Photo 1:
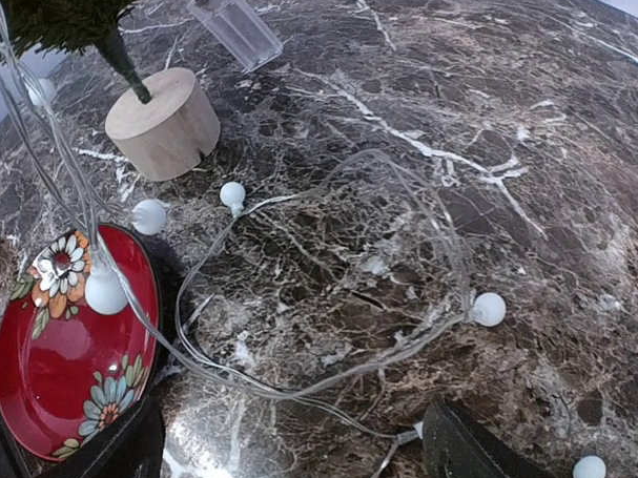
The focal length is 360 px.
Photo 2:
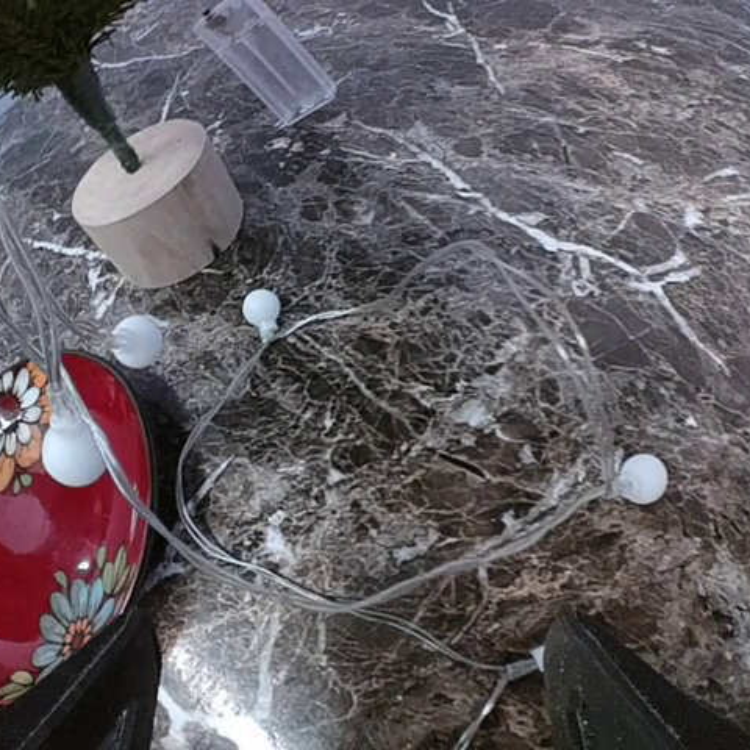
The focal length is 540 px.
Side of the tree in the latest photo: left.
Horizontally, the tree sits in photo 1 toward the left.
